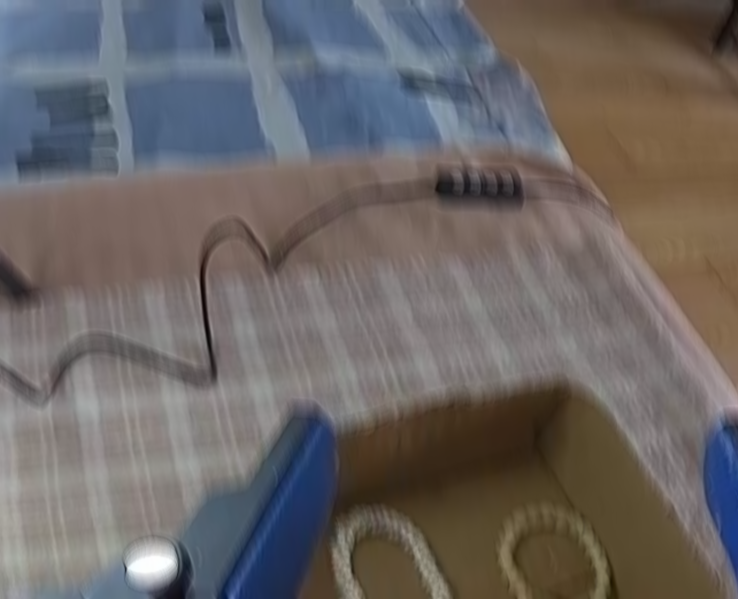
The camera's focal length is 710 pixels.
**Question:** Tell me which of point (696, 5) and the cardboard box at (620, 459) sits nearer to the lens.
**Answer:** It's the cardboard box at (620, 459).

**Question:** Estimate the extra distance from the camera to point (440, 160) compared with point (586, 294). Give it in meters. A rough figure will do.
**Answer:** That's about 0.07 m.

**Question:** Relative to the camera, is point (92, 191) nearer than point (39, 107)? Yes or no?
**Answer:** yes

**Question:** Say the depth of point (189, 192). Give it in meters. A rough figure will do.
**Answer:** That's 0.47 m.

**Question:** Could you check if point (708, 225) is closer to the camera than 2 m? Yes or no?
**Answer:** yes

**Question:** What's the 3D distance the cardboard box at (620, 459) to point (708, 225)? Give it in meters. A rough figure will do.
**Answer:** I get 0.96 m.

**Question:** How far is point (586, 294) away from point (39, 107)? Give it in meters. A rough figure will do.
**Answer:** It comes to 0.46 m.

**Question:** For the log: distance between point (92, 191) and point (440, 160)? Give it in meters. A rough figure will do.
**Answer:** roughly 0.26 m

